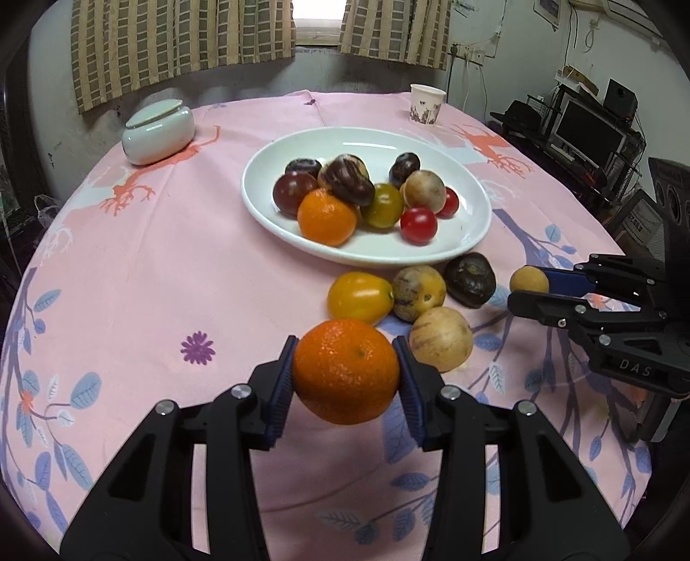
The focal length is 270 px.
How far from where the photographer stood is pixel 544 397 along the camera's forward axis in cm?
14.5

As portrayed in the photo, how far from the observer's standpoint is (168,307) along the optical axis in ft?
0.559

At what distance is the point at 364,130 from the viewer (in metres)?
0.332

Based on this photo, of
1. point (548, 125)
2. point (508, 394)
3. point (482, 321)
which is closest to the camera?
point (508, 394)

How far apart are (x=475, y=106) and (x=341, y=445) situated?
1.528m

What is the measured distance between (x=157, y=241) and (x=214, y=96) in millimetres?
942

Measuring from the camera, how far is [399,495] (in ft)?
0.352

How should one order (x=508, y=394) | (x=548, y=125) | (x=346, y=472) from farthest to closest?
(x=548, y=125) → (x=508, y=394) → (x=346, y=472)

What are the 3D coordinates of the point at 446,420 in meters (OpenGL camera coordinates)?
(0.031, -0.045, -0.068)

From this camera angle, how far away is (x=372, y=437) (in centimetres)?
13.1

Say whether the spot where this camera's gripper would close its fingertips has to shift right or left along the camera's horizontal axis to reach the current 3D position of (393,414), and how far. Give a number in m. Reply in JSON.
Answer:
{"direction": "right", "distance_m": 0.030}

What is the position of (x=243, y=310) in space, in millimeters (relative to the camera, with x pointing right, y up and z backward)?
(-73, -26, -178)

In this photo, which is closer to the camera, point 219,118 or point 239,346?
point 239,346

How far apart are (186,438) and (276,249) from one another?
0.566 ft

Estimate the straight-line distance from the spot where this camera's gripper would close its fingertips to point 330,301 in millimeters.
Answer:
41

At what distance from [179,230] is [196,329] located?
11.7 centimetres

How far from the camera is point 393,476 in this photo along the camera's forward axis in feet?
0.378

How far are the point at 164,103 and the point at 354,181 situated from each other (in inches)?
15.57

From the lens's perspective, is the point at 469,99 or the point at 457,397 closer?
the point at 457,397

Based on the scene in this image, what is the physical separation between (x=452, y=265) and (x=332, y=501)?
18.8 cm

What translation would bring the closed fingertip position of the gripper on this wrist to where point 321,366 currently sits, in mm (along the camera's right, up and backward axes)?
(-8, 2, 41)

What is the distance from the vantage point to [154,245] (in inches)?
8.14

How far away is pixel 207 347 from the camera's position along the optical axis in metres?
0.156

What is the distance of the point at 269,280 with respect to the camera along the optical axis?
0.648 feet

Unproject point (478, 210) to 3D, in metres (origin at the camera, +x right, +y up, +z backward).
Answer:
(0.138, 0.066, -0.245)

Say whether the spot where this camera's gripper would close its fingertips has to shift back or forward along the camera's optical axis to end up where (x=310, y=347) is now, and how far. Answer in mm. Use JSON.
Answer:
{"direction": "back", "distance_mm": 35}

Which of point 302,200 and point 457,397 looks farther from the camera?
point 302,200
